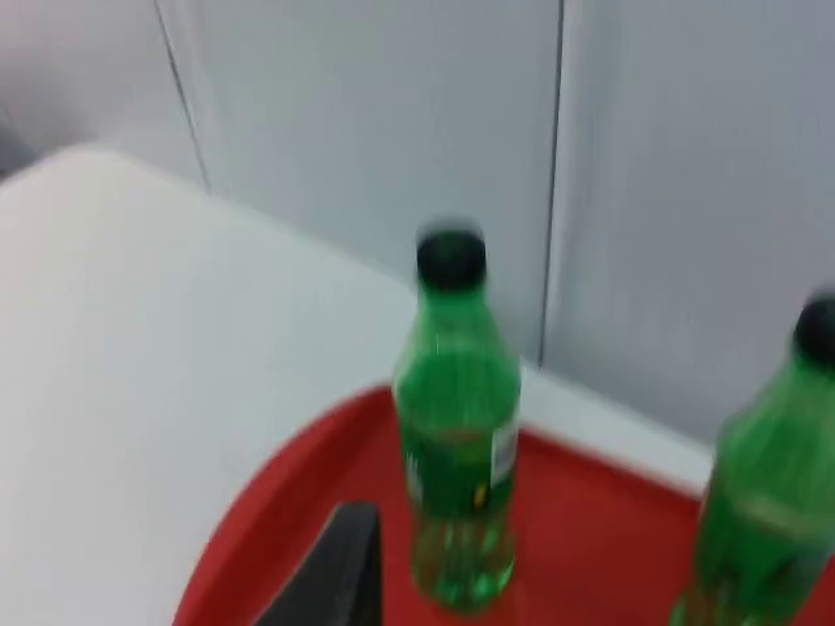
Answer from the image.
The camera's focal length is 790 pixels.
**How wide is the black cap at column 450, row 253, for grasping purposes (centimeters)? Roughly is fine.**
approximately 3 centimeters

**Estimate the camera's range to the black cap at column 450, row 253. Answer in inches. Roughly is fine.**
approximately 13 inches

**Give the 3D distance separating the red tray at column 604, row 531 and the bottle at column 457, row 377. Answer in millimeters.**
approximately 218 millimeters

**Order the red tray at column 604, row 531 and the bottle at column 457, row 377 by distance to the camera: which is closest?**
the bottle

